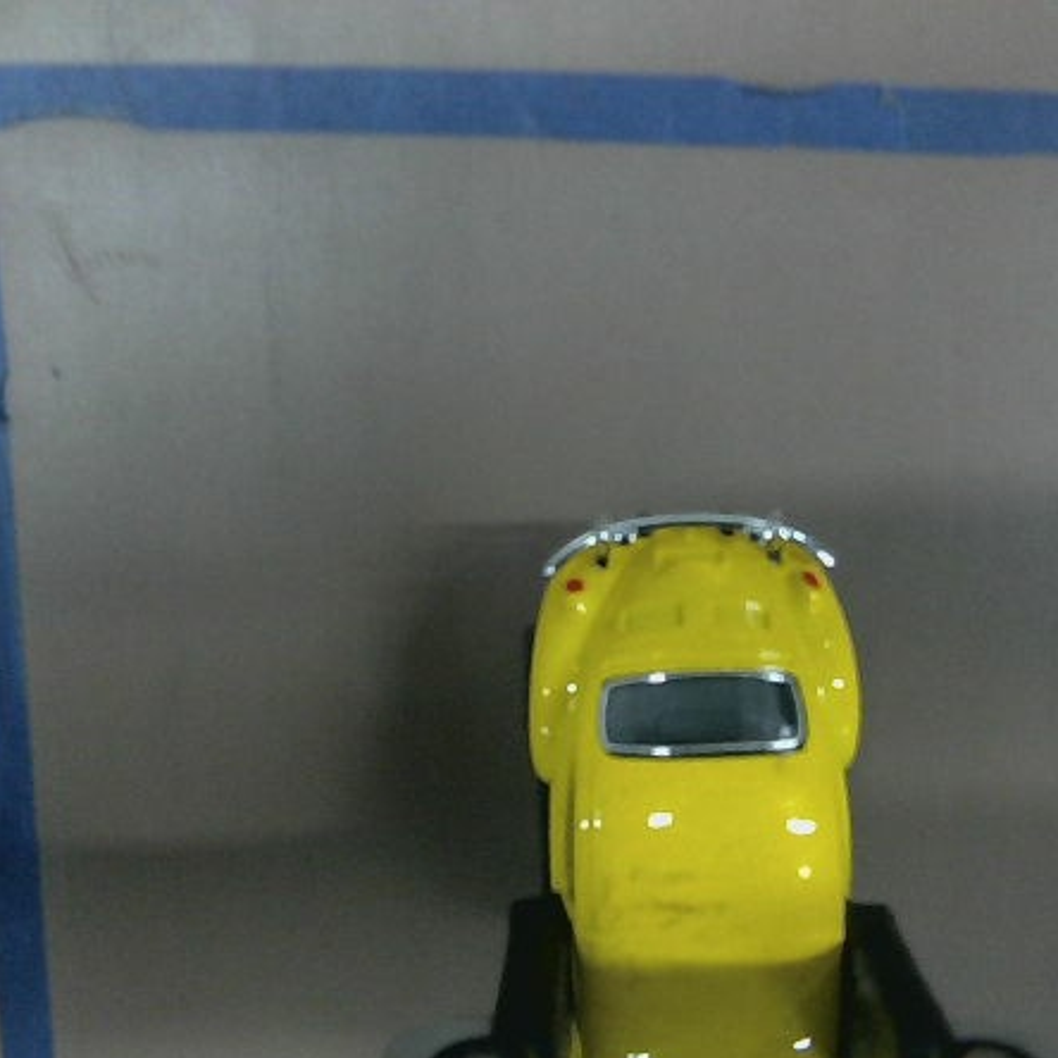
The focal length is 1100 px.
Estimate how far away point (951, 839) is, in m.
0.20
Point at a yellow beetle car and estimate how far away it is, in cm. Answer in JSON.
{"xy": [692, 654], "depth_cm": 14.6}
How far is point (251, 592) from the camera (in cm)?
19.0
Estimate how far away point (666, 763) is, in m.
0.14
